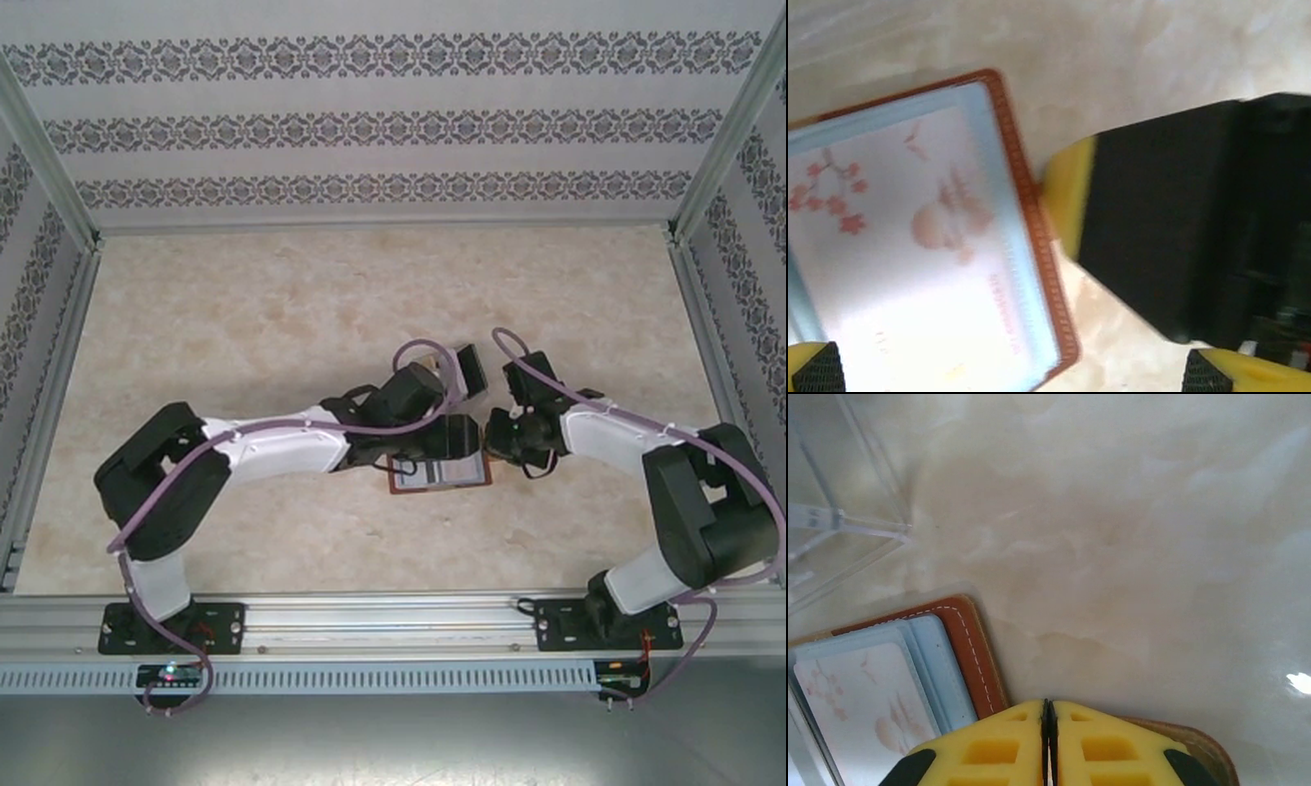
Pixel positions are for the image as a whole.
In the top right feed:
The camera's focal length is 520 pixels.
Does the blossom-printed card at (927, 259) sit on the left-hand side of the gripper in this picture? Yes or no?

yes

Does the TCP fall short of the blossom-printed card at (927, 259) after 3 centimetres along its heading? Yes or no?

yes

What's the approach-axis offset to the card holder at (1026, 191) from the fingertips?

8.0 centimetres

